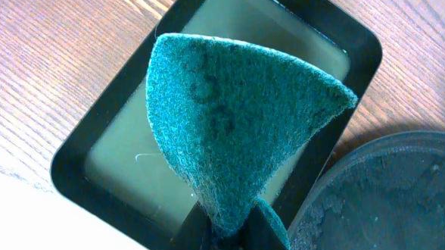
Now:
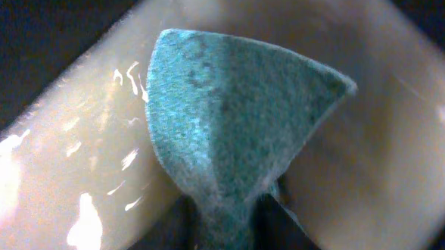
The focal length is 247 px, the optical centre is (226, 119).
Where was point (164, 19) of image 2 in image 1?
[199, 24]
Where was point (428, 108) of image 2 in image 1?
[318, 50]
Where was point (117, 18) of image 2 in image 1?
[181, 26]
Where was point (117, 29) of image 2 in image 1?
[181, 30]
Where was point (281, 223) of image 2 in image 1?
on the gripper
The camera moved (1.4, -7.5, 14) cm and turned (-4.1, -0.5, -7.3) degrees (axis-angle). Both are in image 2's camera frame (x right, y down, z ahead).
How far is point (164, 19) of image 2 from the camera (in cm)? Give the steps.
Same point in image 1: (199, 24)
Lens distortion: small
Corrected for the turn = (199, 24) rotated by (4.1, 0.5, 7.3) degrees = (214, 1)
Parallax in x = 214 - 164 = 50 px
Pixels from centre = 214 - 226 = -12 px
Depth = (focal length × move right - pixels from centre × move ahead) / parallax = (247 × 1.4 - (-12) × 14) / 50 = (345.8 - (-168)) / 50 = 513.8 / 50 = 10.3 cm
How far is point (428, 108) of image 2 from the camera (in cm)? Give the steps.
Same point in image 1: (318, 50)
Lens distortion: small
Corrected for the turn = (318, 50) rotated by (4.1, 0.5, 7.3) degrees = (332, 43)
Parallax in x = 332 - 428 = -96 px
Pixels from centre = 332 - 226 = 106 px
Depth = (focal length × move right - pixels from centre × move ahead) / parallax = (247 × 1.4 - 106 × 14) / (-96) = (345.8 - 1484) / (-96) = -1138.2 / (-96) = 11.9 cm
